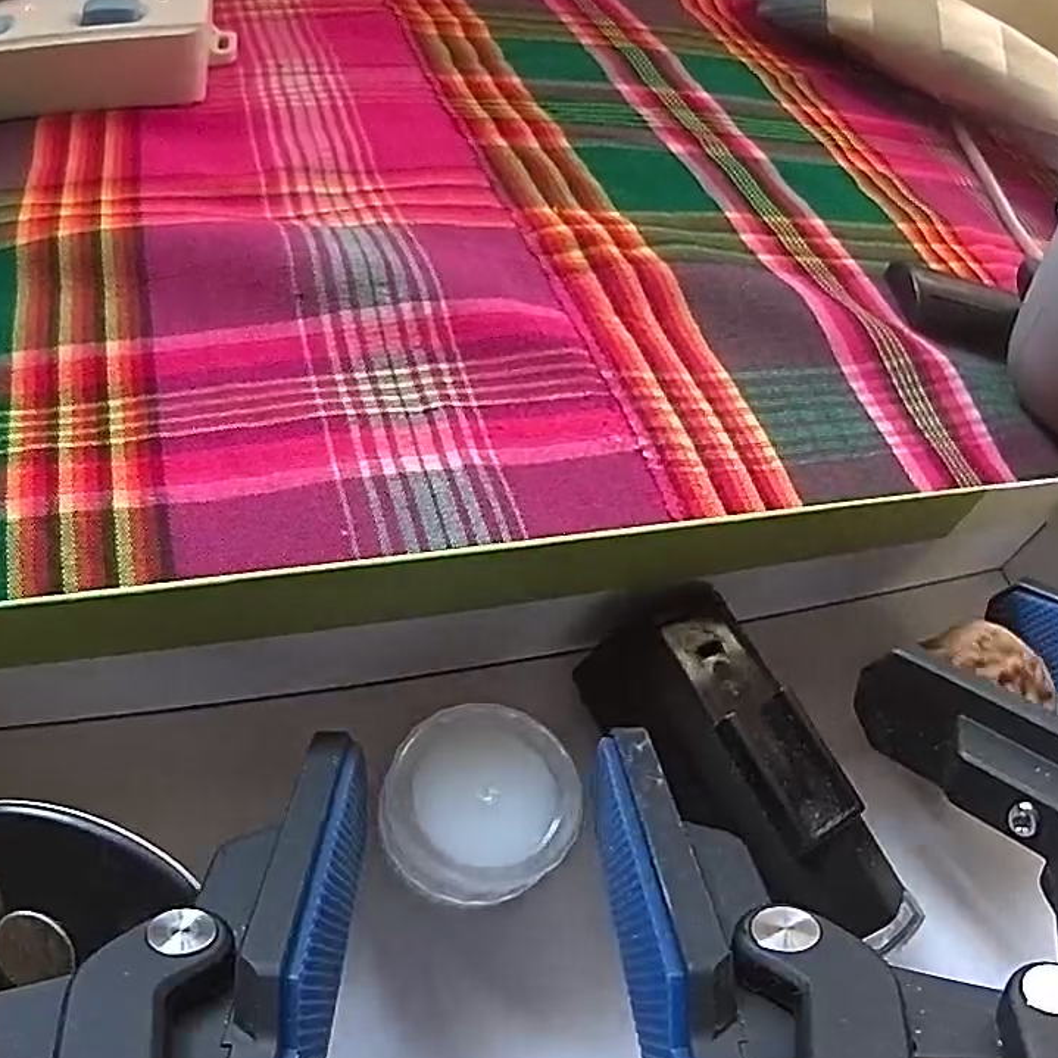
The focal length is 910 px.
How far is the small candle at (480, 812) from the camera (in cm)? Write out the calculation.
Physical size ≈ 2.8 cm
Edges: (480, 704), (480, 907)
Size in the image = 907 − 704 = 203 px
Depth = focal length × physical size ÷ size in the image = 910 × 2.8 ÷ 203 = 12.6 cm
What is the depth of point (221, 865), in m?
0.09
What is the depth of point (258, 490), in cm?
16.3
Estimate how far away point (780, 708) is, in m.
0.13
